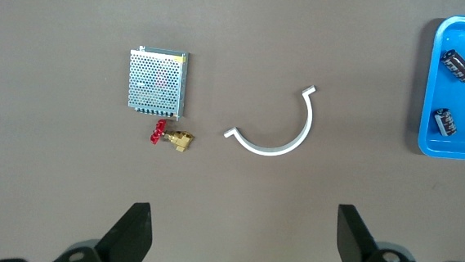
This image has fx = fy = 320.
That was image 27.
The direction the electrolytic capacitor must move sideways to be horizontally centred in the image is left.
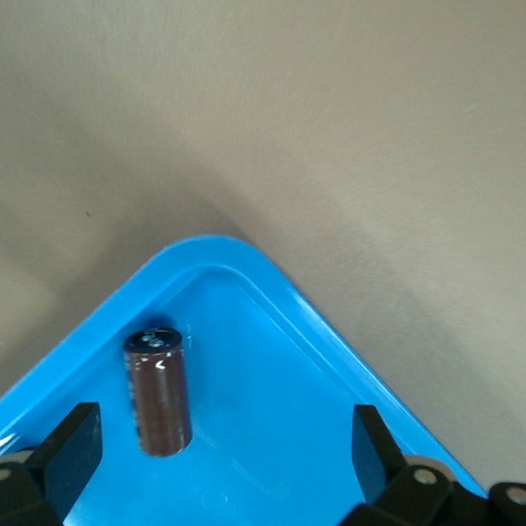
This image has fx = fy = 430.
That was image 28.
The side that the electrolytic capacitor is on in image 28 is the left.
